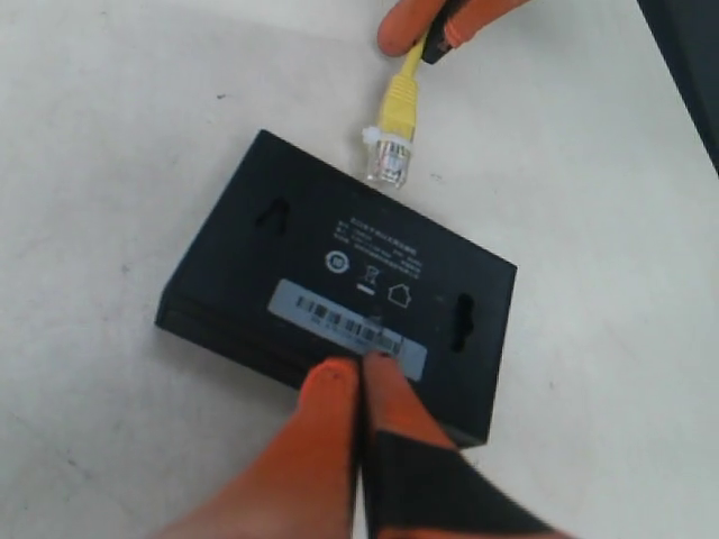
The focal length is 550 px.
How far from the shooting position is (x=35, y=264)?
12.9 centimetres

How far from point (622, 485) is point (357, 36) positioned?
0.563 feet

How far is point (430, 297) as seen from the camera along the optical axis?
0.138 metres

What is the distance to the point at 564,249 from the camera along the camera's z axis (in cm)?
19.8

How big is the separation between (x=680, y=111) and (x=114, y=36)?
0.250 meters

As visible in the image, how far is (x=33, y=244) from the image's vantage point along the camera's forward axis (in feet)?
0.430

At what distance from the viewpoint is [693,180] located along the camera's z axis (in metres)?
0.248

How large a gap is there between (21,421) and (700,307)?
0.730 ft

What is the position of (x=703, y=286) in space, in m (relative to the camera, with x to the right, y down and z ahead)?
(0.135, 0.016, 0.219)

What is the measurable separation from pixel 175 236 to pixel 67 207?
2.6 centimetres

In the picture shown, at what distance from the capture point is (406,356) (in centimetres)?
12.8

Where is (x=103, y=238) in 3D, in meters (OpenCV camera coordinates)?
(-0.062, -0.002, 0.137)

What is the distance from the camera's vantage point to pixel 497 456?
0.153 m

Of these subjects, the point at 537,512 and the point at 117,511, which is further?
the point at 537,512

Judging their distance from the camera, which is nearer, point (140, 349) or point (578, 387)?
point (140, 349)

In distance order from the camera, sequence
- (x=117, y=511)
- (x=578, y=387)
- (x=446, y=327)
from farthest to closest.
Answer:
(x=578, y=387), (x=446, y=327), (x=117, y=511)

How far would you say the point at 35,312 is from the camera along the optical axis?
125 millimetres

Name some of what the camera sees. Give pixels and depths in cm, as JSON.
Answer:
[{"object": "white label", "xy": [349, 326], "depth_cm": 12.5}, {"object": "box", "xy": [338, 248], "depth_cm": 13.3}]
